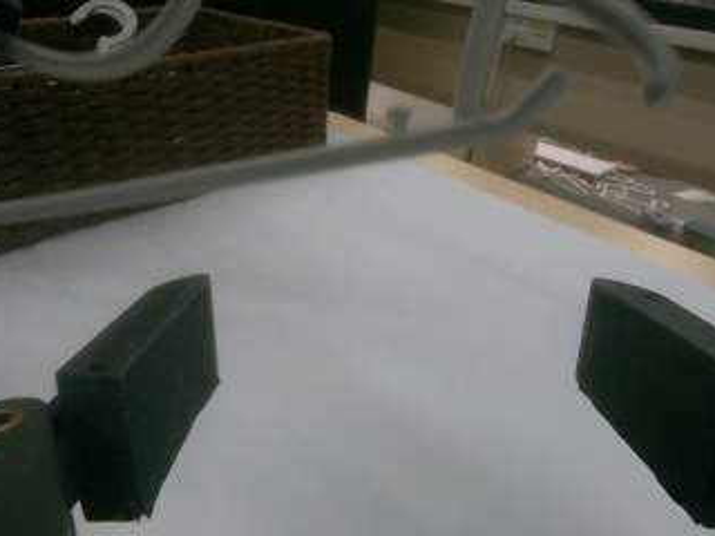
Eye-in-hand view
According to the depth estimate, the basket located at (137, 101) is 37.1 centimeters from the camera.
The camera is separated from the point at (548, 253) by 40.5 centimeters.
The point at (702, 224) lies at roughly 176.5 centimeters from the camera.
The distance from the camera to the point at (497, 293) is 35.3 centimeters.
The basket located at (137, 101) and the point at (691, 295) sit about 44.9 centimeters from each other.
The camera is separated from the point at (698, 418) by 7.0 centimeters.
